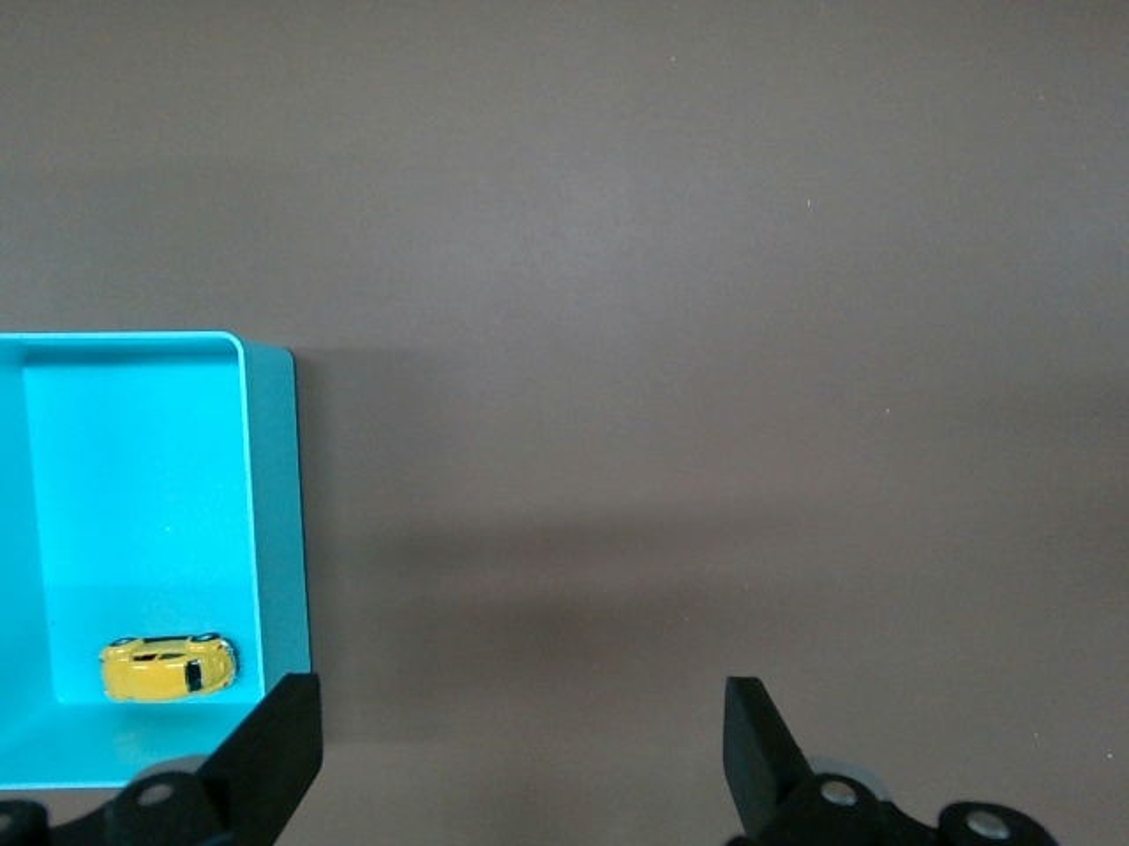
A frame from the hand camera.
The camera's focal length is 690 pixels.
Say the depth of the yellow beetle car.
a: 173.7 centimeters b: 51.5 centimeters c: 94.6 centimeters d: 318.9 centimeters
b: 51.5 centimeters
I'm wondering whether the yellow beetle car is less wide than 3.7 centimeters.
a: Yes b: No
b: No
